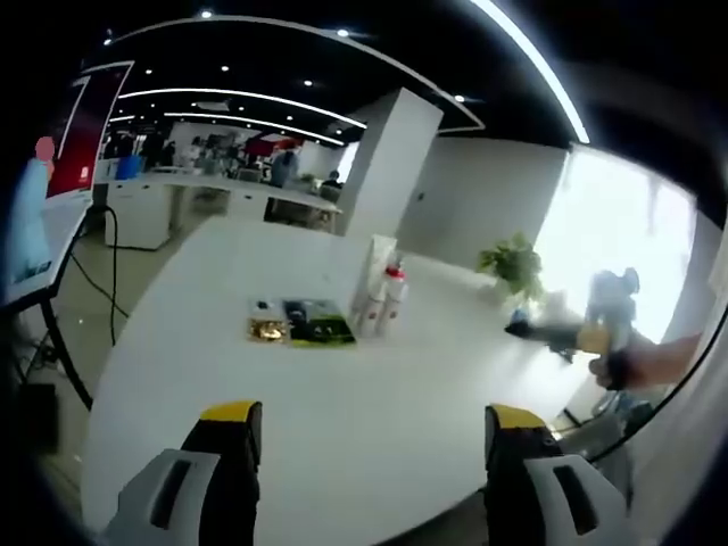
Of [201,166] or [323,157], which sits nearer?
[201,166]

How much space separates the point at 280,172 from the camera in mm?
3318

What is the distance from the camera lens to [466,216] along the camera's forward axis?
9.364 feet

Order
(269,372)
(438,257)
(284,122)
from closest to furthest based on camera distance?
(269,372), (438,257), (284,122)

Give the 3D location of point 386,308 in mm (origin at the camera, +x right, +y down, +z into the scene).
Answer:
(22, 23, 464)

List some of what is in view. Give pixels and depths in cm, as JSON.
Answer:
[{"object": "plant", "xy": [514, 267], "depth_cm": 103.7}, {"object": "green-and-black sachet", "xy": [321, 324], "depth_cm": 44.3}, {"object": "white table", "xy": [342, 410], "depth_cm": 28.8}, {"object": "red collar", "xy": [395, 273], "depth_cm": 46.8}, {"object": "white tube", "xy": [373, 282], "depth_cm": 43.3}, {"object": "gold sachet", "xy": [269, 331], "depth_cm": 37.3}]

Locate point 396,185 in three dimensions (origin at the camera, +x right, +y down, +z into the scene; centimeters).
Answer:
(26.1, -134.4, 269.7)

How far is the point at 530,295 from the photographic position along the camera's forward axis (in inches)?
40.27

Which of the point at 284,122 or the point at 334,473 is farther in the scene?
the point at 284,122

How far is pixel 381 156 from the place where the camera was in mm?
2428

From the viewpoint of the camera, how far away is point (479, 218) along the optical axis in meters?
2.704

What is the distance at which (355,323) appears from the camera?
0.468 meters

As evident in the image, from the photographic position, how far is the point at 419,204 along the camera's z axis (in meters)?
3.538

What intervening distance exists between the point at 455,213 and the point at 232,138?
4687mm

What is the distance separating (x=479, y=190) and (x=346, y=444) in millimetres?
3214

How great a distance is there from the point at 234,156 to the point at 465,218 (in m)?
4.598

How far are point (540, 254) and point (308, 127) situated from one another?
17.589 feet

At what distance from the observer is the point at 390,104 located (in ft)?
7.139
